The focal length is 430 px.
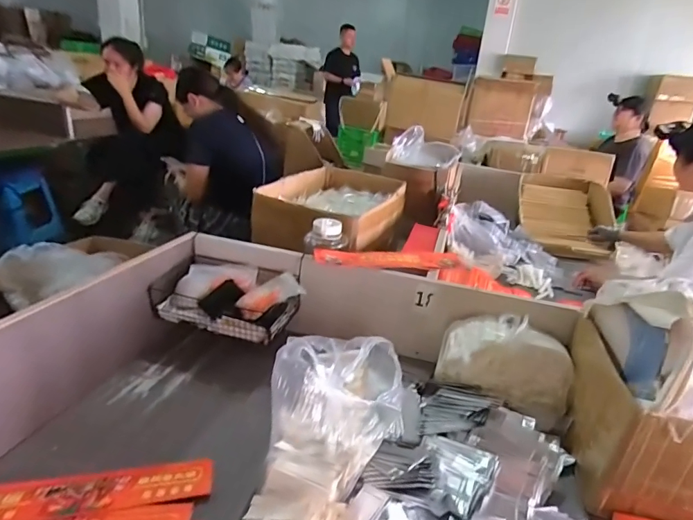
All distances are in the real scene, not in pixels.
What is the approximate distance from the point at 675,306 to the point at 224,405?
0.747 metres

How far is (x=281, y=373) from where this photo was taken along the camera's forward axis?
1.902ft

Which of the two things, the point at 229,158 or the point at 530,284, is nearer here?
the point at 530,284

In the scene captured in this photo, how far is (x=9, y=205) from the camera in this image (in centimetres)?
242.3

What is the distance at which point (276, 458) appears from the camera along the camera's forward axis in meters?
0.622

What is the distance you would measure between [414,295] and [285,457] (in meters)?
0.425

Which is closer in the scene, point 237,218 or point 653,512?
point 653,512

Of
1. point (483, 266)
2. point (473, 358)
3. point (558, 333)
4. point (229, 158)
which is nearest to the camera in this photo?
point (473, 358)

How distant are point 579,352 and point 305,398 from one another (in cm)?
53.7

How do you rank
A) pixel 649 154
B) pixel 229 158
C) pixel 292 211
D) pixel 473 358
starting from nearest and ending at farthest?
pixel 473 358 < pixel 292 211 < pixel 229 158 < pixel 649 154

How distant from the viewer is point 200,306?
3.065ft

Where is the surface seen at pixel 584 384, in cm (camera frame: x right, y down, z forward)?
(42.1, 22.0, 71.9)

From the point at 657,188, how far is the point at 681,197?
159mm

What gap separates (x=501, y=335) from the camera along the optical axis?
0.806 meters

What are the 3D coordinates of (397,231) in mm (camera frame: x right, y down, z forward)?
(183, -99, 1502)

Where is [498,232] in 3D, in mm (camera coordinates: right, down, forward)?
(559, -100, 1523)

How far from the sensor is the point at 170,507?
616 mm

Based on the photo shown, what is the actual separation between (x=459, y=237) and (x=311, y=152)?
119.8cm

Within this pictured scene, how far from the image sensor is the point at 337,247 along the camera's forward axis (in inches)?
39.99

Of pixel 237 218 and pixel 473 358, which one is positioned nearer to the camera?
pixel 473 358

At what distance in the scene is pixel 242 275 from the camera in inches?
37.35

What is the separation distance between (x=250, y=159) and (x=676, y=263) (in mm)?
1514

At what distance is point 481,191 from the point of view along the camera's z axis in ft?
6.423
